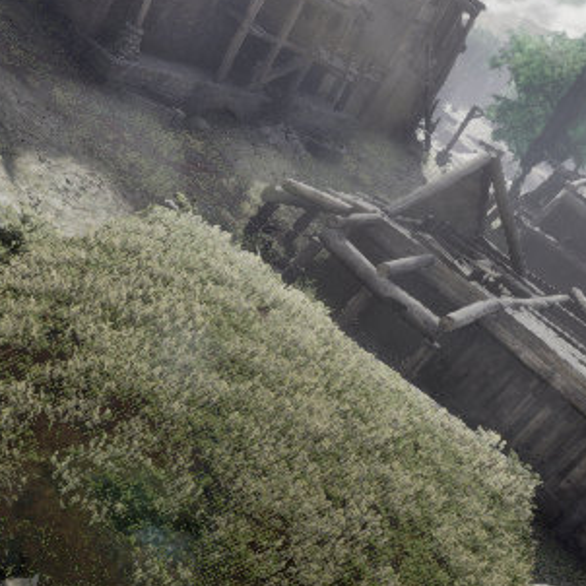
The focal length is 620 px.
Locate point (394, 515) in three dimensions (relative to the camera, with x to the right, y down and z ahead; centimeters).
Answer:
(122, 272, 806)

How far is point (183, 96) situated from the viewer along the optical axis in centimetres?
2389

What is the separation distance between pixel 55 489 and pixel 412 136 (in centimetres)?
4164

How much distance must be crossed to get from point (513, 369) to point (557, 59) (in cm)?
3180

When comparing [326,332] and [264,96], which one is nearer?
[326,332]

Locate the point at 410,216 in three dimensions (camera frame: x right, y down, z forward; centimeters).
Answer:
(398, -274, 2188)

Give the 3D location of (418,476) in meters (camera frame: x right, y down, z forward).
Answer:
(1.64, 2.44, 8.77)

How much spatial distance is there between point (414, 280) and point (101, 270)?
1230cm

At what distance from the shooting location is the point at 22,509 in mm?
5960

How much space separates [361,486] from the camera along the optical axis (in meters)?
8.15

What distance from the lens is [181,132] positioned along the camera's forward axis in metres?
21.3

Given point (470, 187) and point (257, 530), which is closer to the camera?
point (257, 530)

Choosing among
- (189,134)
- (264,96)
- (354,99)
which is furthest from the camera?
(354,99)

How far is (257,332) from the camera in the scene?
918cm

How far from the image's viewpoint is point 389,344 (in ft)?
64.1

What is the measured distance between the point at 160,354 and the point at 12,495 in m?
2.45

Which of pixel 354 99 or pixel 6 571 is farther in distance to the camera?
pixel 354 99

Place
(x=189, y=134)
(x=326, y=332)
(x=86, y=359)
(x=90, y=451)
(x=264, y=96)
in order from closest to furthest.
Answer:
(x=90, y=451), (x=86, y=359), (x=326, y=332), (x=189, y=134), (x=264, y=96)

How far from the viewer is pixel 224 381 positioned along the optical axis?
7.94 meters

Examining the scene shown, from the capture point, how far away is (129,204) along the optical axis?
17.4 m

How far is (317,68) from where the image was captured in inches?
1209

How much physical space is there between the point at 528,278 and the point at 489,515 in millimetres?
18505

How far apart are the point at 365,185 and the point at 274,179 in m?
7.73
